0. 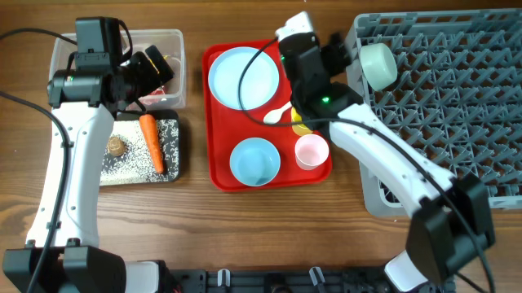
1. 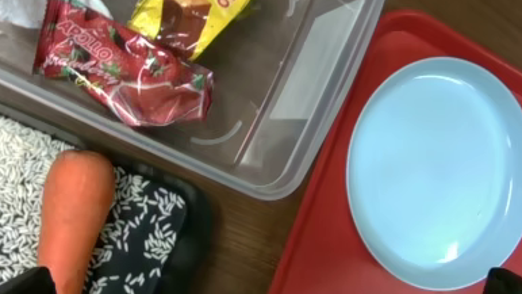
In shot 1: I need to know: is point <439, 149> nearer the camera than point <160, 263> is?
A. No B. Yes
A
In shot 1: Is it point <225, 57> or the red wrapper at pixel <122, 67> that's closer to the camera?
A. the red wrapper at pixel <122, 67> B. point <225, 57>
A
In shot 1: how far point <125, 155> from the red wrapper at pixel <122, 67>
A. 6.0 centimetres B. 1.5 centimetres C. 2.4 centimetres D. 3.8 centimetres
A
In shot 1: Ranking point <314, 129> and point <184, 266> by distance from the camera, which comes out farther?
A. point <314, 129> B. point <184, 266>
B
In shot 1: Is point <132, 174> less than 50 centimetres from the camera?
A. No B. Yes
B
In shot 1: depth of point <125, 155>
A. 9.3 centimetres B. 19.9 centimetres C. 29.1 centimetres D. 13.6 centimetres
C
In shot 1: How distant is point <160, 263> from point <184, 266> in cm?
1.6 centimetres
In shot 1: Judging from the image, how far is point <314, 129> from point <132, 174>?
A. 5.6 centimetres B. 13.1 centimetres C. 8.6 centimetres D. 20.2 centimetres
B
